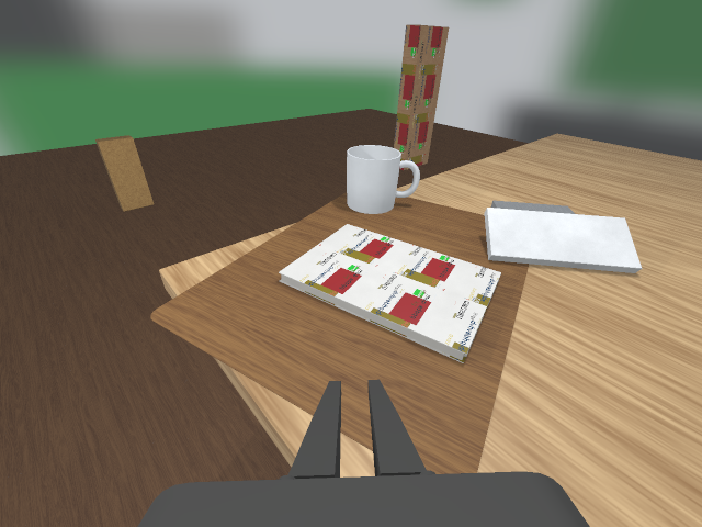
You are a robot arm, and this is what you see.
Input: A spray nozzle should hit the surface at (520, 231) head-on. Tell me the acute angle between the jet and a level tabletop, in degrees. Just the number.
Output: 63
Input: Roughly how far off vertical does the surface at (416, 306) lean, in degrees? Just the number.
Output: 90
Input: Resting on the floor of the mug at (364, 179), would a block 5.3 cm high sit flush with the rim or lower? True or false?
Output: true
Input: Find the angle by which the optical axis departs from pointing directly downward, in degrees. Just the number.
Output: 56
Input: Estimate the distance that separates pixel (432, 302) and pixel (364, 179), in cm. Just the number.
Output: 22.8
